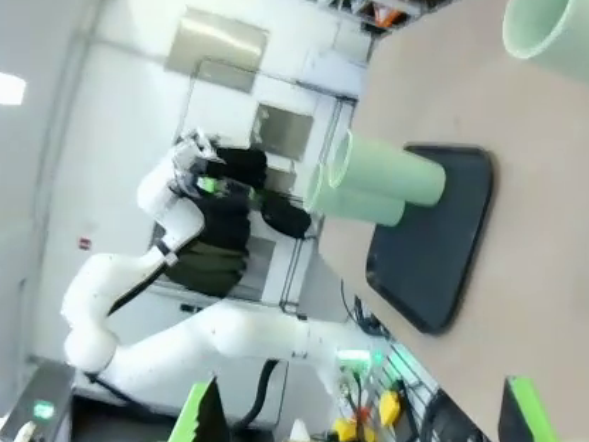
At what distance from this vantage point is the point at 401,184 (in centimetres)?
72.1

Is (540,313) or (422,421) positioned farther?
(422,421)

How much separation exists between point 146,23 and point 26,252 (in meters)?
2.277

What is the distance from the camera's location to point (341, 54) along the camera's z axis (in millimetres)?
4336

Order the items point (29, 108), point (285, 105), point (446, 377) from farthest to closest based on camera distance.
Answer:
point (285, 105)
point (29, 108)
point (446, 377)

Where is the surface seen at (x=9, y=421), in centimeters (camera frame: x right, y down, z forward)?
(-265.7, 175.8, 395.9)

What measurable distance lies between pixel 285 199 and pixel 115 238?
160.7 cm

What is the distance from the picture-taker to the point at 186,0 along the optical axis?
4307mm

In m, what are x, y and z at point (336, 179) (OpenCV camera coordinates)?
(0.061, -0.062, 0.754)

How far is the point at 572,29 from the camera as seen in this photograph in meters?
0.290

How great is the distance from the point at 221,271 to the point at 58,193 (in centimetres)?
171.8

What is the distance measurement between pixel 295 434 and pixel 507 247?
1089mm

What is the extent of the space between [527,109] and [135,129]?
4263 millimetres

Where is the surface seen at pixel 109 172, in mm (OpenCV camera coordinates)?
(-1675, -451, 4454)

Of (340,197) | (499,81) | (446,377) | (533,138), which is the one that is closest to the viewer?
(533,138)

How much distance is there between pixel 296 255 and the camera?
15.464ft

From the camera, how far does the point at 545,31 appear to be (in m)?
0.363

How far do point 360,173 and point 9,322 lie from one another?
4.380 m

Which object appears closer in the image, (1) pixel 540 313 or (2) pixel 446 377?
(1) pixel 540 313

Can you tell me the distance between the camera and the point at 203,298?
455.0cm

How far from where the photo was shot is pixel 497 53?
66.9 centimetres

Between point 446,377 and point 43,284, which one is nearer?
point 446,377

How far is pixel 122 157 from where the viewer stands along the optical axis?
444.4 centimetres
